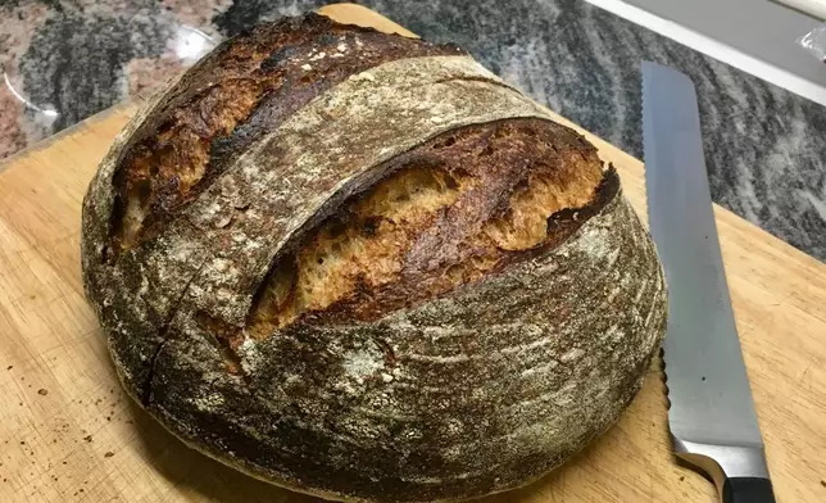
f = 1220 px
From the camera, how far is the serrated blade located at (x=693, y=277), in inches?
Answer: 20.7 in.
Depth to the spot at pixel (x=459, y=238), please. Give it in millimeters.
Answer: 430 mm.
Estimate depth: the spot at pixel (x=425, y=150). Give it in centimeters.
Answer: 44.2 cm.
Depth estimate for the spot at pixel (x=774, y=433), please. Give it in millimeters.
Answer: 498 mm.
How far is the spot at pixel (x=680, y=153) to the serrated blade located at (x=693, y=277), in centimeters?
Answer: 7.5 cm.
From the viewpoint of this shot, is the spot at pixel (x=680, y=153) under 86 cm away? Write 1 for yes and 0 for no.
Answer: 1
